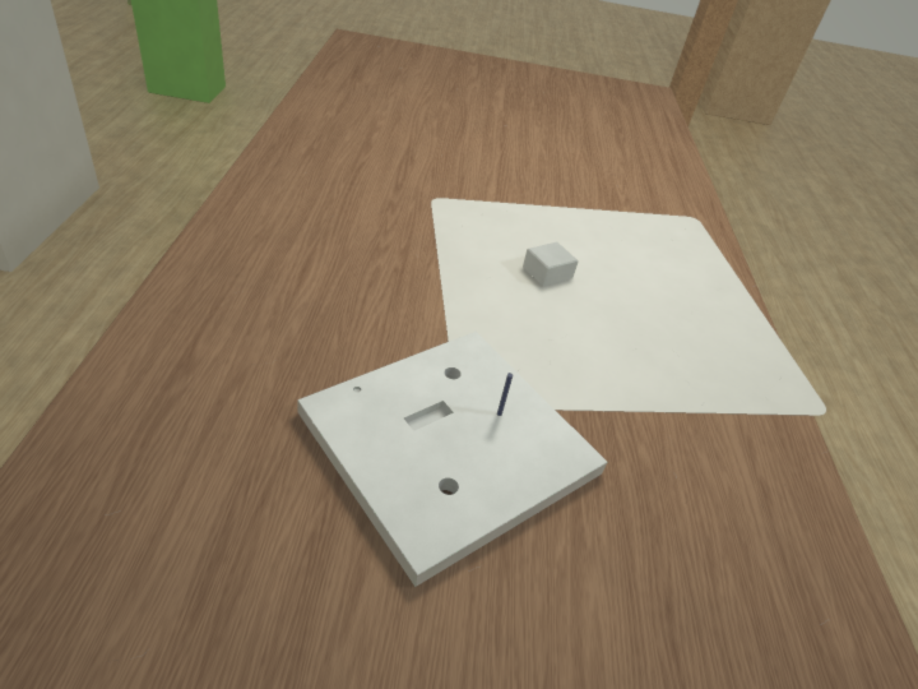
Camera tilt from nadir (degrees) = 48 deg
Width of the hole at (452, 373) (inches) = 0.6 inches
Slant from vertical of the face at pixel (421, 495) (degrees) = 90 deg
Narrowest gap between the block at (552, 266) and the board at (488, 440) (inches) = 5.2 inches
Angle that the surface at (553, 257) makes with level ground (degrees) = 0 deg
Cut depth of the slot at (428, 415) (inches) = 0.3 inches
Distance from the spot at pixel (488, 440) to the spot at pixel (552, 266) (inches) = 10.2 inches
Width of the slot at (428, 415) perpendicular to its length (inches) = 0.6 inches
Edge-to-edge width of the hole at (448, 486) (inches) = 0.6 inches
